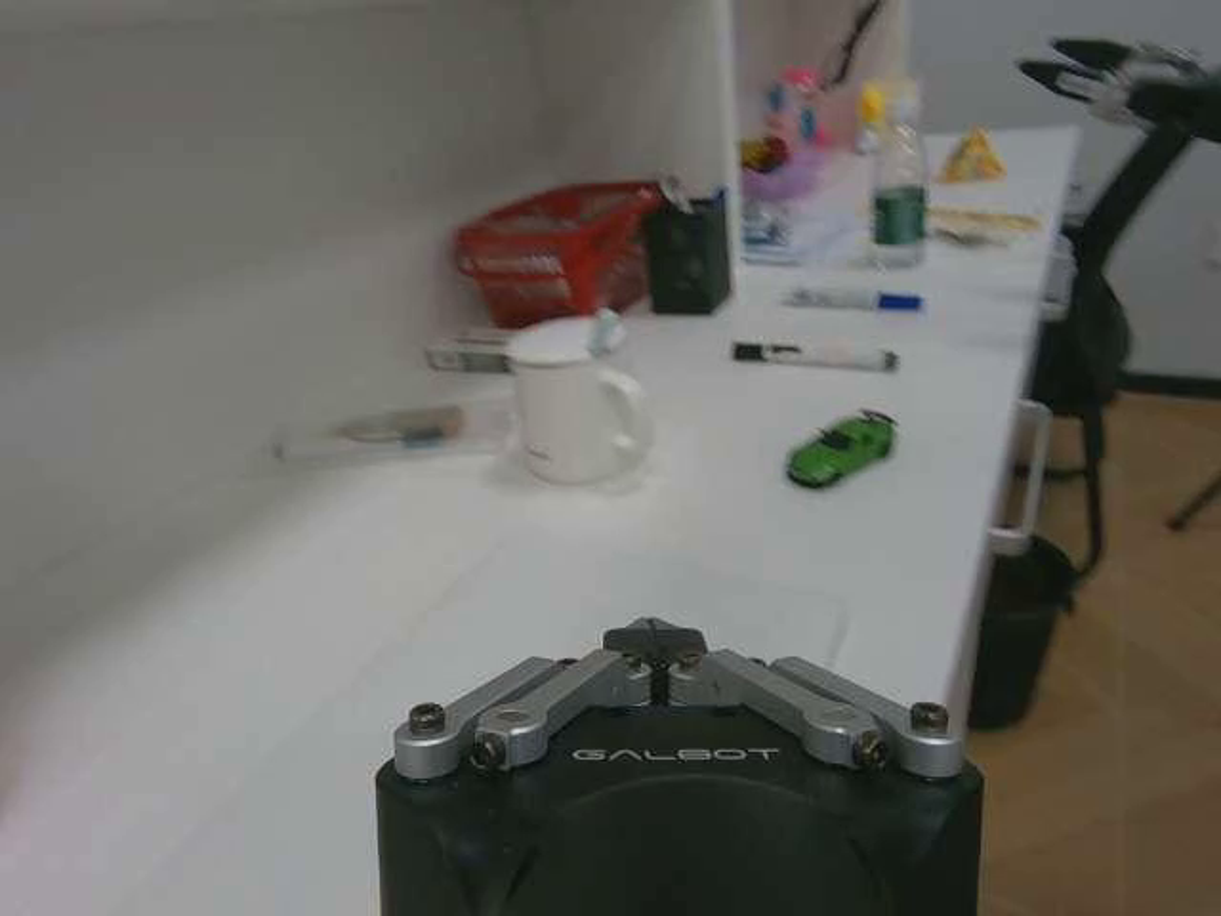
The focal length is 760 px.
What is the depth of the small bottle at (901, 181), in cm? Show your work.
Actual span ≈ 5.4 cm
Opposite edges: (874, 181), (926, 181)
Span in the image = 926 − 874 = 52 px
Depth = focal length × actual span / span in the image = 760 × 5.4 / 52 = 78.9 cm
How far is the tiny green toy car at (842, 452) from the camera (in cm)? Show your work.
Actual span ≈ 3.4 cm
Opposite edges: (830, 427), (853, 472)
Span in the image = √((853 − 830)² + (472 − 427)²) = 51 px
Depth = focal length × actual span / span in the image = 760 × 3.4 / 51 = 50.7 cm
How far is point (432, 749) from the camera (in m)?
0.137
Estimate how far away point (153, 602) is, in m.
0.480
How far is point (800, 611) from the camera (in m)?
0.380
